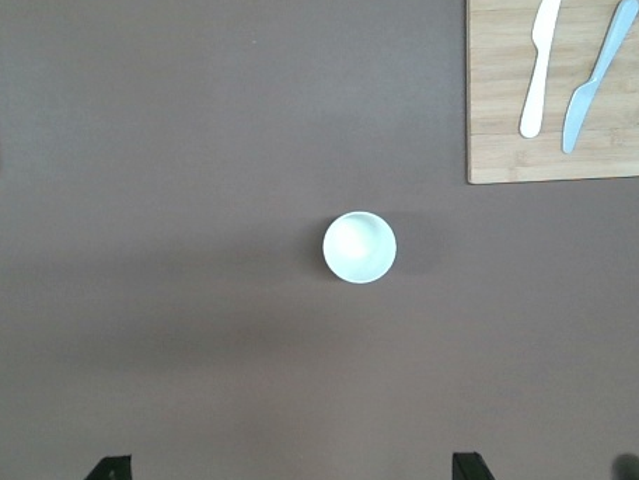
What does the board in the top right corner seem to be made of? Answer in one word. Wood
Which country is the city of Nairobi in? Nairobi is in Kenya.
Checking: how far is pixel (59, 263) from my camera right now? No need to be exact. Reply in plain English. The z-distance from the camera to pixel (59, 263) is 67 cm.
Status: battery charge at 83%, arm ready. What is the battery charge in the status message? The battery charge is 83%.
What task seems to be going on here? The gripper may be about to pick up or move the round white object, but the photo doesn't make the task certain.
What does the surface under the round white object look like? It is a plain, smooth-looking grey-brown surface with soft shadows on it.
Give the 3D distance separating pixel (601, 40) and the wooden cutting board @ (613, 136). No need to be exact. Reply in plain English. Measured in 3D, the distance from pixel (601, 40) to the wooden cutting board @ (613, 136) is 11 cm.
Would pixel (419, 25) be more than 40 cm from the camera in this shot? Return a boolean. true
